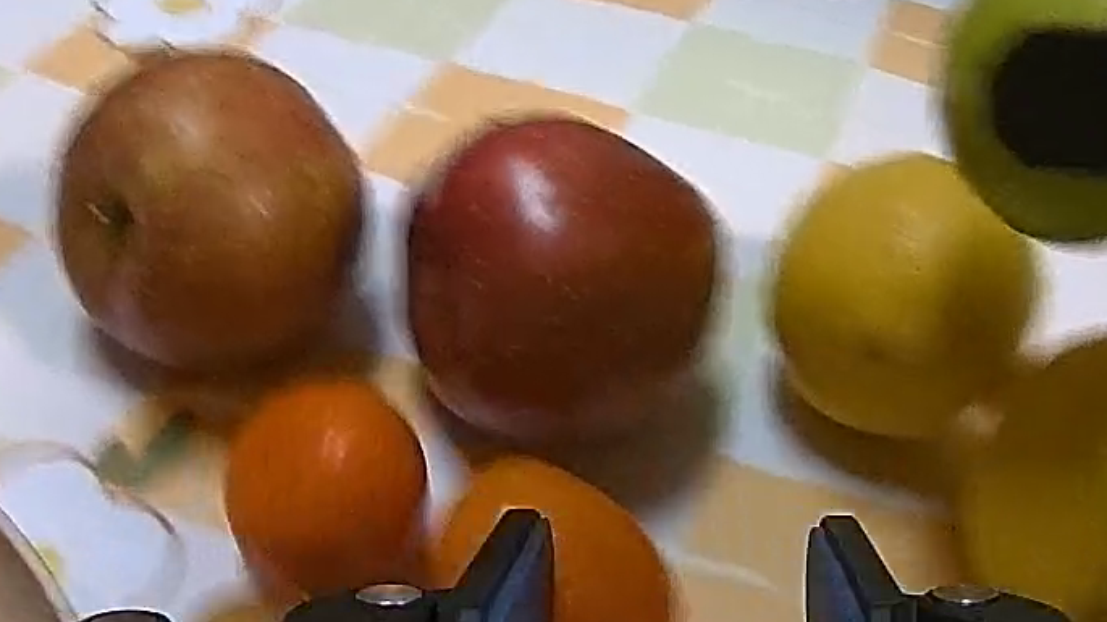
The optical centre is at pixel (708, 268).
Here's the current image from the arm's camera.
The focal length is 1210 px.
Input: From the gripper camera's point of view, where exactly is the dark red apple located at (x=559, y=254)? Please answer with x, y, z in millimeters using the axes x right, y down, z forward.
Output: [-19, 0, 200]
